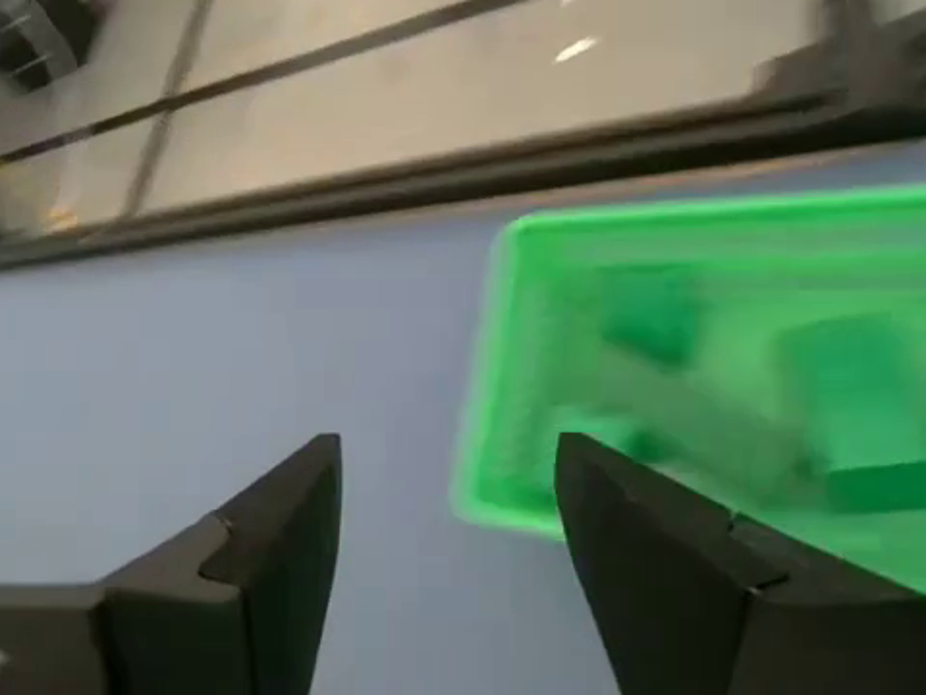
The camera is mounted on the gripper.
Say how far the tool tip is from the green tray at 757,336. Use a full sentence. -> The straight-line distance between the gripper tips and the green tray is 6.7 in.
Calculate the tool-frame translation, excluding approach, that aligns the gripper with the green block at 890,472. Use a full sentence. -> The alignment correction needed for the green block at 890,472 in the gripper's own frame is 5.2 in to the right and 1.5 in down.
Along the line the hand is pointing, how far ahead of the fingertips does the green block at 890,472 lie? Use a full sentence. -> The along-axis distance from the fingertips to the green block at 890,472 works out to 2.2 in.
